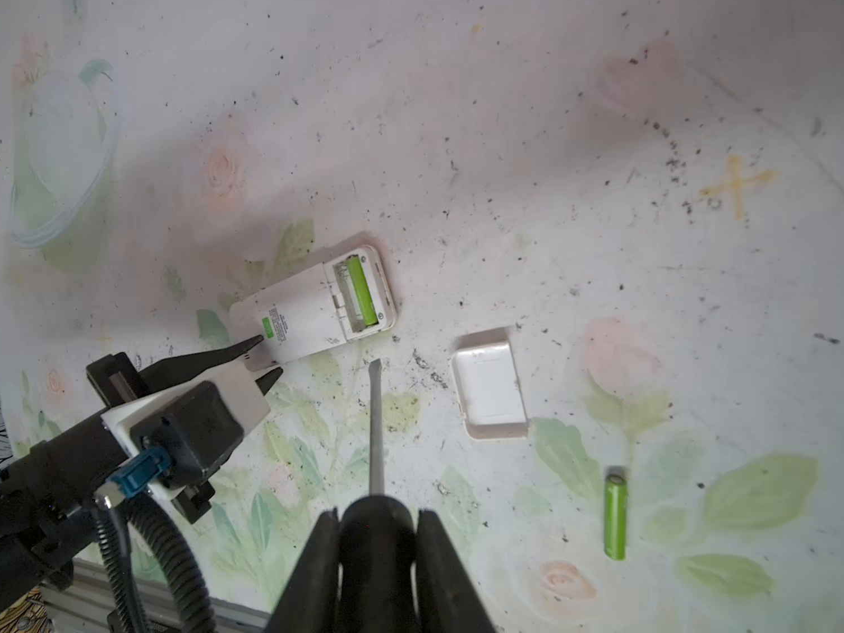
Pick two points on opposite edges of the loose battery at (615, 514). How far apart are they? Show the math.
Actual span ≈ 4.7 cm
Edge pixels: (615, 474), (615, 559)
Span in the image = 559 - 474 = 85 px
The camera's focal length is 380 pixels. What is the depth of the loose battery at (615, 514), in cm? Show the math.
Distance from the camera = focal length * actual span / span in the image = 380 * 4.7 / 85 = 21.0 cm
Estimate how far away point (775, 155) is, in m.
0.167
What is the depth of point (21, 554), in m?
0.185
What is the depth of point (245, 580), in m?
0.372
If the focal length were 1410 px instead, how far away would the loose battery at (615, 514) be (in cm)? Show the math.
Distance from the camera = focal length * actual span / span in the image = 1410 * 4.7 / 85 = 78.0 cm
